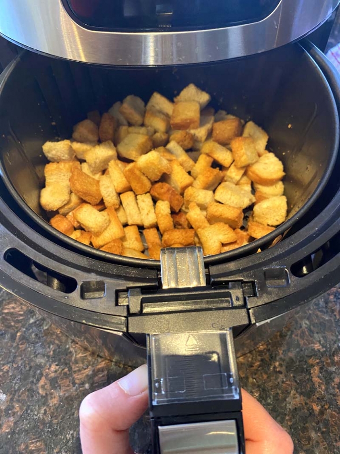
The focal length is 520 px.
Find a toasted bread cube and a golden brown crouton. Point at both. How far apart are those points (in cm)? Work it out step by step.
Toasted bread cube: at (233, 195), depth ≈ 40.6 cm
Golden brown crouton: at (266, 170), depth ≈ 41.2 cm
Offset in the image plane ≈ 3.3 cm
Depth offset = 41.2 − 40.6 = 0.6 cm
Total distance = √(offset in the image plane² + depth offset²) = √(3.3² + 0.6²) = 3.4 cm
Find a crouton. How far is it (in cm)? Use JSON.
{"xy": [109, 230], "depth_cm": 39.1}
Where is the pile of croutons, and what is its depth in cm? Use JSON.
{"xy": [164, 178], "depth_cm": 42.4}
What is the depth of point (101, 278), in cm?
28.2
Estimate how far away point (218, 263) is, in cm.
29.8
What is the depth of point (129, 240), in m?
0.399
